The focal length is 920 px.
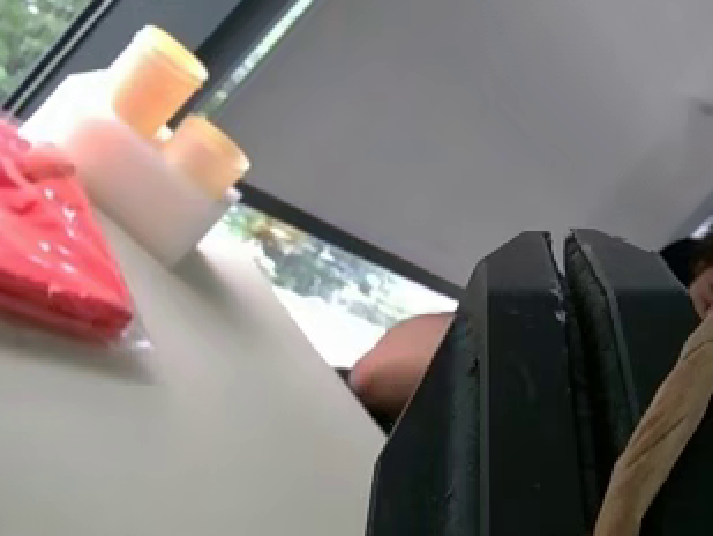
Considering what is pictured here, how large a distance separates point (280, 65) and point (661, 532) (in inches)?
42.81

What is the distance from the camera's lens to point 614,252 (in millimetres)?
81

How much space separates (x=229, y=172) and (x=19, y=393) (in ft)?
0.999

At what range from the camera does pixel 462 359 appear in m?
0.077

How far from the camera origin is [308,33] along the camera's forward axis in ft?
3.604

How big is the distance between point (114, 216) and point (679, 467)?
0.651 metres

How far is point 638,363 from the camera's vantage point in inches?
2.57

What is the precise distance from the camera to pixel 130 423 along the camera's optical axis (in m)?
0.491

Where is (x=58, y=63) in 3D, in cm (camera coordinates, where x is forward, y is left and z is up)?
(118.0, 37.3, 26.0)

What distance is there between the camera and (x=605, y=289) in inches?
2.89

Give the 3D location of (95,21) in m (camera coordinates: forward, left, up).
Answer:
(1.164, 0.325, 0.311)

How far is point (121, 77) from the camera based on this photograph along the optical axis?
678 mm

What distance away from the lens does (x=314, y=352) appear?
0.784 metres

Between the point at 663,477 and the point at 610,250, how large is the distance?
0.093 ft

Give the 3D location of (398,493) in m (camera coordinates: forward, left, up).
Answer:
(0.067, -0.003, -0.016)

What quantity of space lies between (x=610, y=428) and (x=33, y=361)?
1.470 ft

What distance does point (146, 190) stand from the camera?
676 mm
